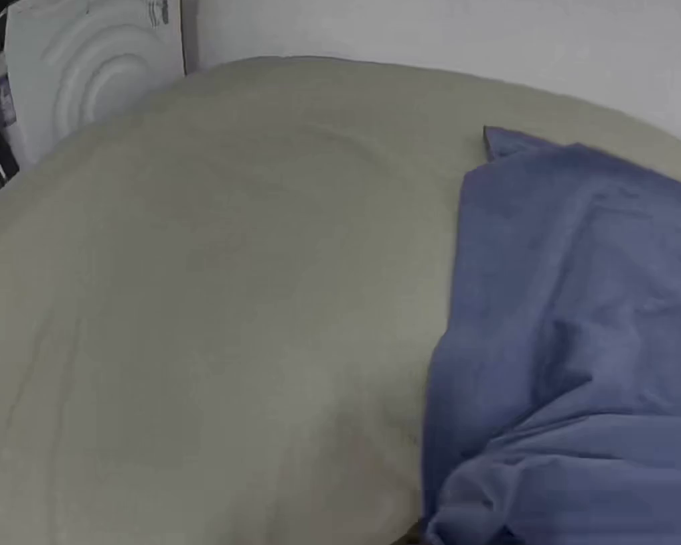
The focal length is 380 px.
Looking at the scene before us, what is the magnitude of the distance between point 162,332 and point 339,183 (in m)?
0.16

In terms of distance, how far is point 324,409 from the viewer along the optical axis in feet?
0.47

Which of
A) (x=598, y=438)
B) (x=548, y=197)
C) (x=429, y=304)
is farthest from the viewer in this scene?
(x=548, y=197)

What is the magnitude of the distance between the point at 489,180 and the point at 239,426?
224 mm

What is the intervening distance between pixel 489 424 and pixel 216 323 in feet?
0.44

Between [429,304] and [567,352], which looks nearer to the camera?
[567,352]

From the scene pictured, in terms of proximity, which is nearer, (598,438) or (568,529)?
(568,529)

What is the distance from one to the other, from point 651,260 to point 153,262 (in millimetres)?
318

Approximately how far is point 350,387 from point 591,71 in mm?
1039

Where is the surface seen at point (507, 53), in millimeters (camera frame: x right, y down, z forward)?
(370, -589, 831)

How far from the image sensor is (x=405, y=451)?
0.13 metres

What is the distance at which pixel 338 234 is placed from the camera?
233mm

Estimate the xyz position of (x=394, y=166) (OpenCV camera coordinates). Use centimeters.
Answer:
(4.0, -8.8, 30.9)

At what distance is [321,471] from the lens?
12.3cm

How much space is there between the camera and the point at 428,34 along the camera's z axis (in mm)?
881

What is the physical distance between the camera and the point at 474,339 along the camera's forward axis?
0.530ft

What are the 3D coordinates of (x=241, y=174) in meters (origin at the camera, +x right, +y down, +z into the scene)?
(-0.085, -0.083, 0.315)

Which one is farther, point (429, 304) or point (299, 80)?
point (299, 80)

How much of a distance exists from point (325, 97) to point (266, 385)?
1.562 feet

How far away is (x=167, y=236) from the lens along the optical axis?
252mm

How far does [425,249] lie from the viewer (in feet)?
0.71

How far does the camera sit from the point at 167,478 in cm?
12.6

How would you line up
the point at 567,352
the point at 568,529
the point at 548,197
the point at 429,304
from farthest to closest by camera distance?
the point at 548,197 > the point at 429,304 > the point at 567,352 > the point at 568,529
